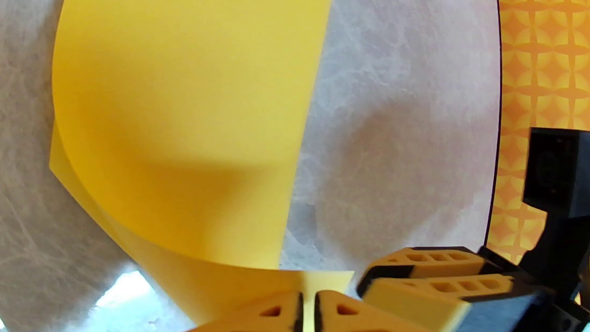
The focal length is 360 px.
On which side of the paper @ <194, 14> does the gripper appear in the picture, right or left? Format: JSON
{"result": "right"}
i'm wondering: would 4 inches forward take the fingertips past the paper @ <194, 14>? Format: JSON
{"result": true}
